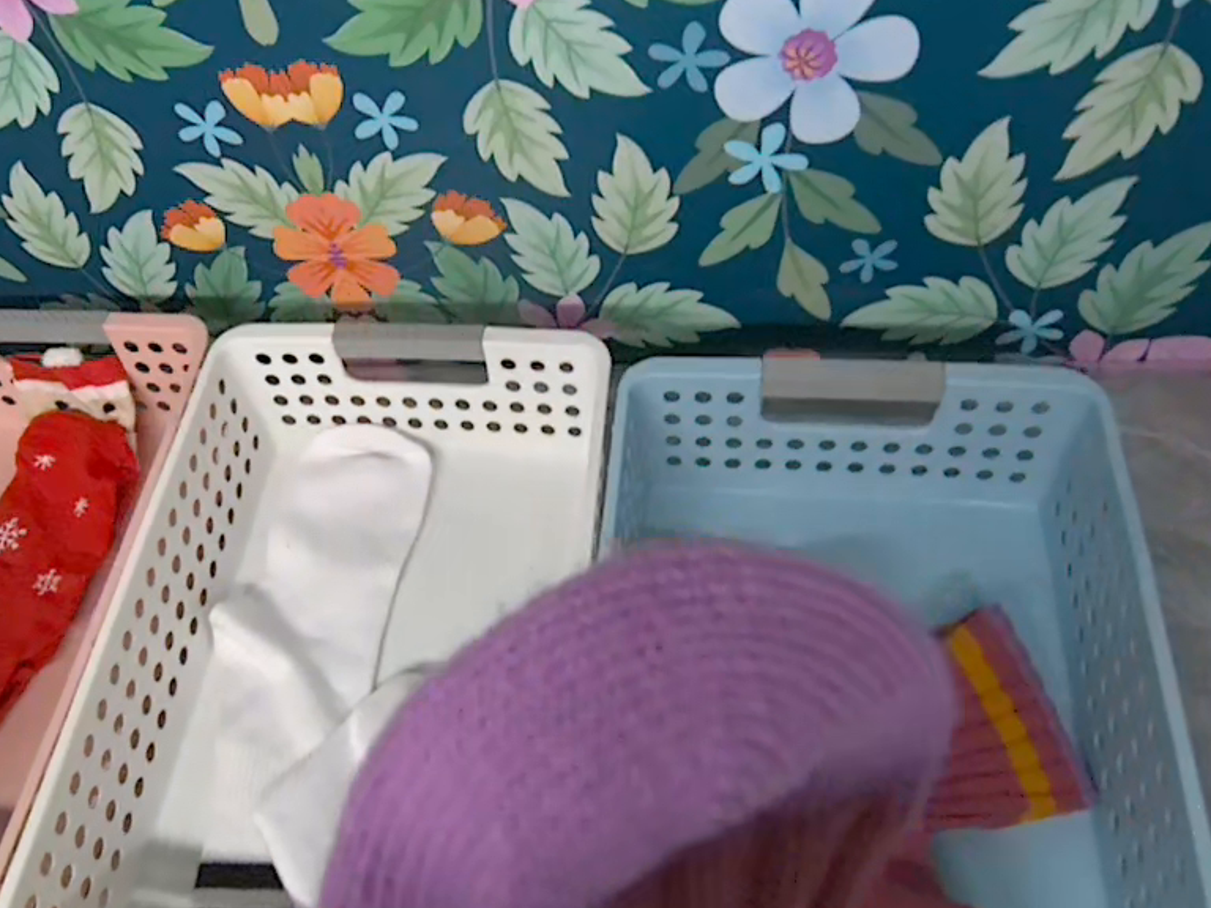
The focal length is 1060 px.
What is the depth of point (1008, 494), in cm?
50.4
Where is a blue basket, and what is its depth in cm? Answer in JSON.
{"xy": [932, 480], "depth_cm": 50.6}
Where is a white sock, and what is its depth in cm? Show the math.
Pixel: (301, 618)
Edge pixels: (232, 858), (354, 428)
Span in the image = √((354 − 232)² + (858 − 428)²) = 447 px
True span ≈ 21.2 cm
Depth = focal length × true span / span in the image = 1060 × 21.2 / 447 = 50.3 cm
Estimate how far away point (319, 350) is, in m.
0.54
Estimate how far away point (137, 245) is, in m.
0.61
